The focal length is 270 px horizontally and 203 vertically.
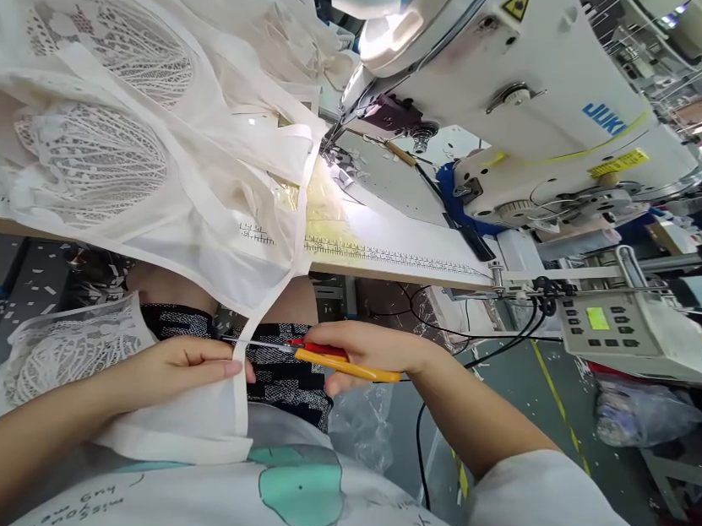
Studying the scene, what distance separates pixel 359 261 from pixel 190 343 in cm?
20.4

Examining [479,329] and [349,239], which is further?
[479,329]

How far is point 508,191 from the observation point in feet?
1.376

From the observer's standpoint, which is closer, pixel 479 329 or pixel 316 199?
pixel 316 199

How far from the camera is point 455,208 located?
478 mm

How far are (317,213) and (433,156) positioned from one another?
362 millimetres

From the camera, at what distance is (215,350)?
207mm

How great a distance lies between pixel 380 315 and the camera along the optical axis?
3.473 ft

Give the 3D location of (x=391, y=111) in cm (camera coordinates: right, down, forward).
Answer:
(3.5, -18.3, 25.1)

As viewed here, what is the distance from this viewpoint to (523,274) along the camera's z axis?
0.514 m

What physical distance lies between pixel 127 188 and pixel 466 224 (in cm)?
46.6

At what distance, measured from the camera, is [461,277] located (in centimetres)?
43.6

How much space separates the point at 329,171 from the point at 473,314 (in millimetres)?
1016

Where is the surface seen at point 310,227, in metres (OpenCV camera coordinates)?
(-0.047, -0.052, 0.293)

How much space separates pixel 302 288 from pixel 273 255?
24.0 centimetres

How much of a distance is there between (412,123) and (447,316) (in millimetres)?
925

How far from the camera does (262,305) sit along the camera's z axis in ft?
0.746

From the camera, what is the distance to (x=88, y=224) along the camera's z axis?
0.159 metres

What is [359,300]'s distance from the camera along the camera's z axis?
1143 mm

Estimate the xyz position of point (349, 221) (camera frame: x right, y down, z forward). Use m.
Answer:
(-0.004, -0.068, 0.337)
